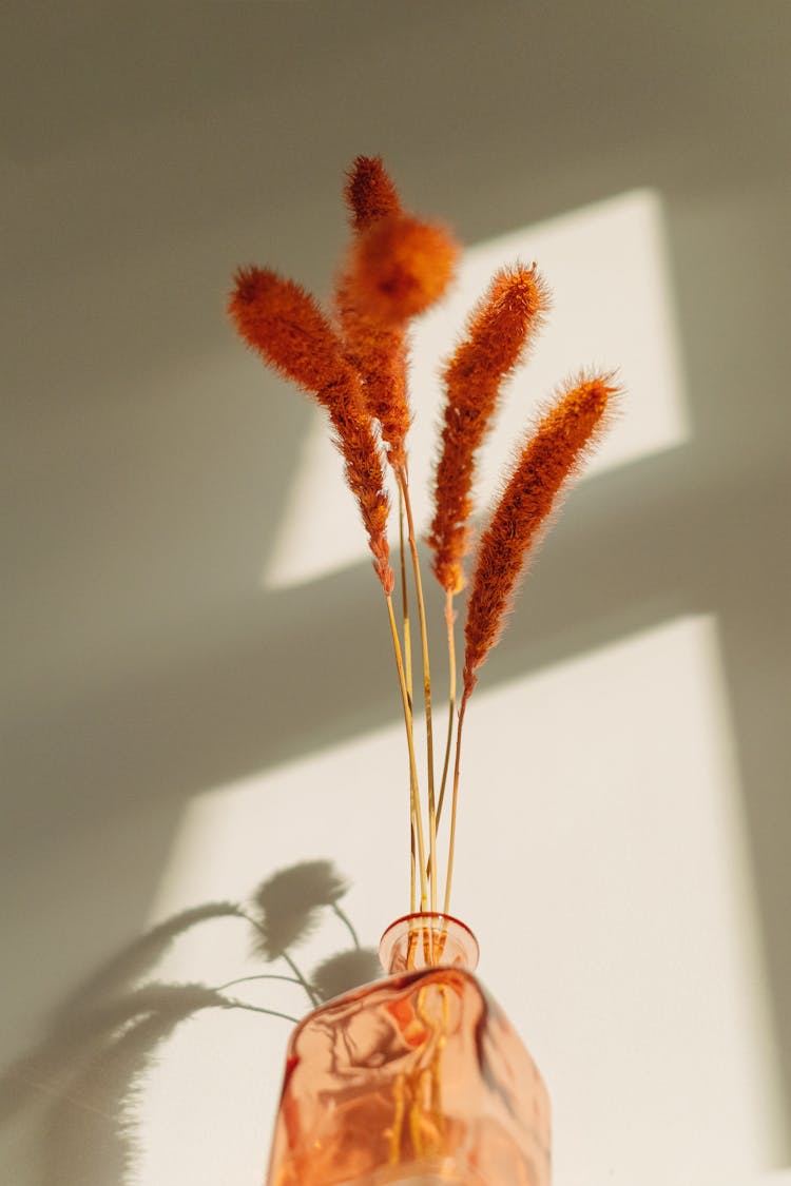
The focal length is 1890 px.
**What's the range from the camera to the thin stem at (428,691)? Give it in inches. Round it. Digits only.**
25

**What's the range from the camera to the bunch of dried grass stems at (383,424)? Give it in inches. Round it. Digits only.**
24

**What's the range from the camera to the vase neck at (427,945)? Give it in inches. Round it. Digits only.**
25

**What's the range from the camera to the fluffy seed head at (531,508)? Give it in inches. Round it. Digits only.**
24

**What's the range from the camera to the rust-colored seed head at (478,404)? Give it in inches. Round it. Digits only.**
23

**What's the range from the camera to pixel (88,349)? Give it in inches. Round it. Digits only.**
35

